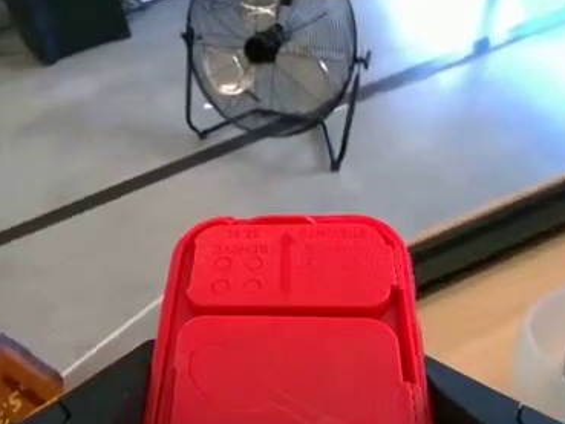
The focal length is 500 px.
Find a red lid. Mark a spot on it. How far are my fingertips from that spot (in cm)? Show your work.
Where the fingertips would meet: pixel (269, 362), depth ≈ 11.0 cm
Red lid: pixel (288, 395), depth ≈ 8.1 cm
Ahead = object depth - fingertip depth = 8.1 - 11.0 = -2.9 cm
Right of the fingertips ≈ 0.0 cm
Down from the fingertips ≈ 0.0 cm
Total distance = √(ahead² + right² + down²) = √((-2.9)² + 0.0² + 0.0²) = 2.9 cm
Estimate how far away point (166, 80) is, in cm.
205.6
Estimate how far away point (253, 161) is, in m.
1.645
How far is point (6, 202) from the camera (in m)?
1.718
